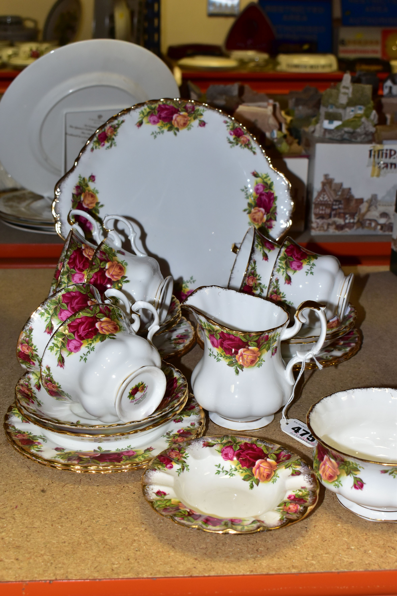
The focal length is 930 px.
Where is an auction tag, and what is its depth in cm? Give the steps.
Pixel: (298, 431)
Edge pixels: (281, 419), (316, 444)
Size in the image = √((316 - 281)² + (444 - 419)²) = 43 px
Real size ≈ 3.6 cm
Depth = focal length × real size / size in the image = 930 × 3.6 / 43 = 77.9 cm
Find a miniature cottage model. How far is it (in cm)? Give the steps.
Pixel: (346, 112)
Edge pixels: (329, 138), (365, 84)
Size in the image = √((365 - 329)² + (138 - 84)²) = 65 px
Real size ≈ 7.9 cm
Depth = focal length × real size / size in the image = 930 × 7.9 / 65 = 113.0 cm
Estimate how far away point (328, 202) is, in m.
1.122
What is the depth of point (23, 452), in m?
0.728
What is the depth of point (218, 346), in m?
0.753
